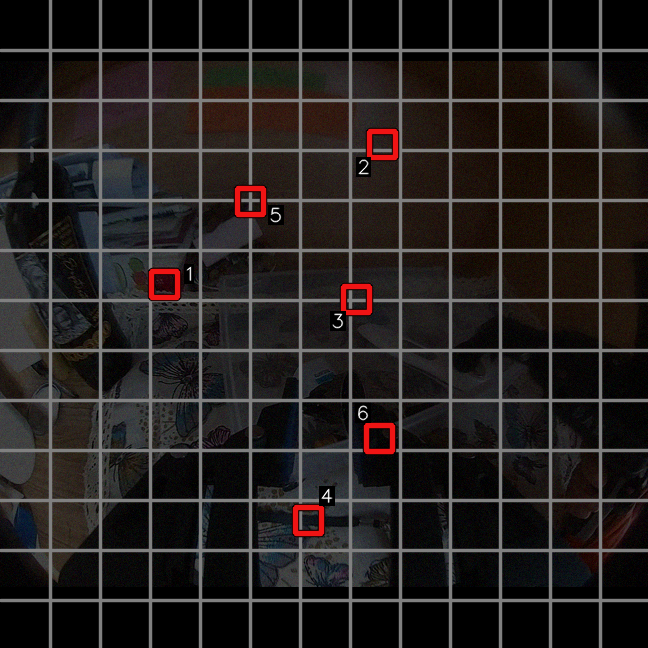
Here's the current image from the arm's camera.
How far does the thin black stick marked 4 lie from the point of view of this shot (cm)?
Depth: 12.9 centimeters.
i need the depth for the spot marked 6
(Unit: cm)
It's 7.5 centimeters away.
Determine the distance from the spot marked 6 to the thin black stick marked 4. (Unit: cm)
~11.4 centimeters
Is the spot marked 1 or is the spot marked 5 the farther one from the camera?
Farther: the spot marked 5
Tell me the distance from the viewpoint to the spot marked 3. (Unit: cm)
The spot marked 3 sits about 32.2 centimeters away.
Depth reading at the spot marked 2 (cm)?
I'd estimate 27.3 centimeters.
